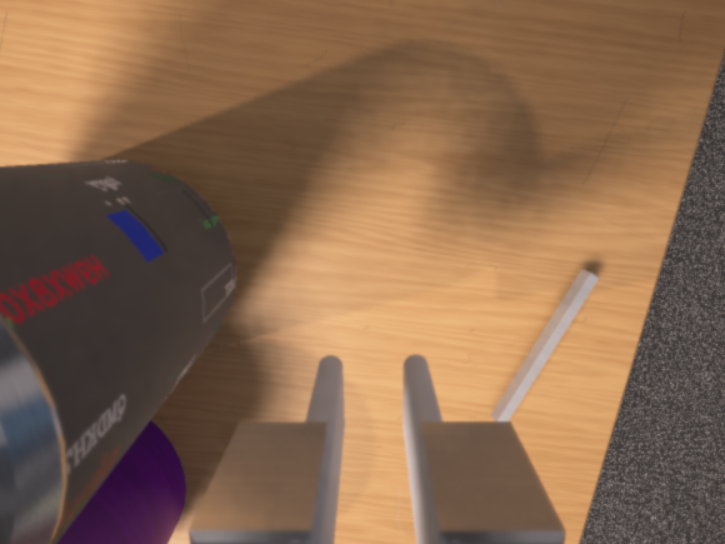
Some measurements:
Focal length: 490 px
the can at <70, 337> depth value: 3.0 inches
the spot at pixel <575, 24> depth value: 6.0 inches
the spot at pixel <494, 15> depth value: 6.0 inches
